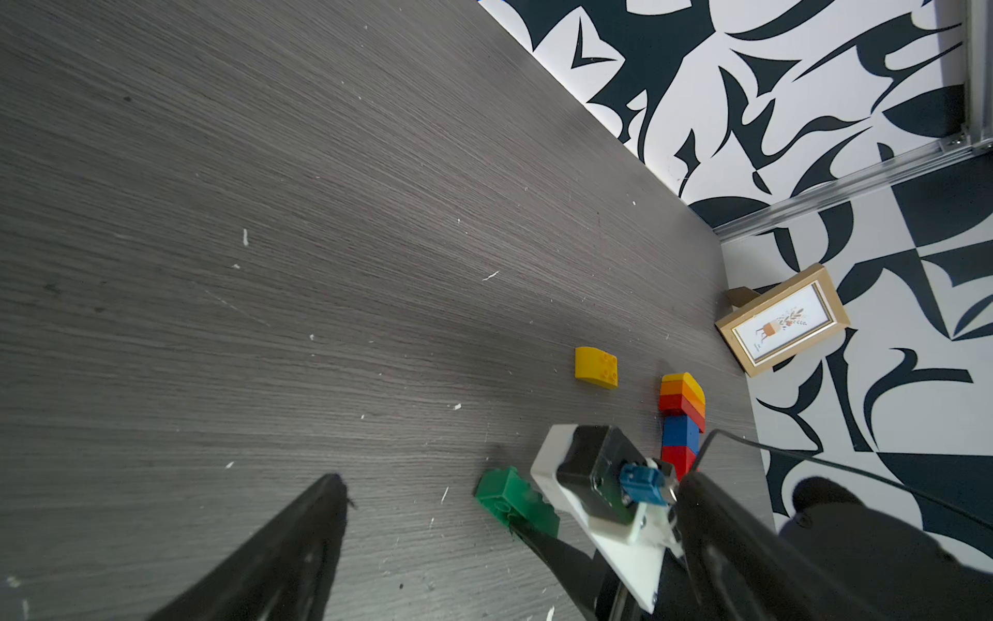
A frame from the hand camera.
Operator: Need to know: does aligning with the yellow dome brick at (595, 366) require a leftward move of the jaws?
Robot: no
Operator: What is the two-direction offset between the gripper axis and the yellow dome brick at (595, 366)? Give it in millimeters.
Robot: 96 mm right, then 140 mm down
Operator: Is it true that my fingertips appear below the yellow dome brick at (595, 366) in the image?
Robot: yes
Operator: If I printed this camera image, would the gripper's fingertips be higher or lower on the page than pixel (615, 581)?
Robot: higher
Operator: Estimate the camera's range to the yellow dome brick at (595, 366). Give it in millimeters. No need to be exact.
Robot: 370 mm
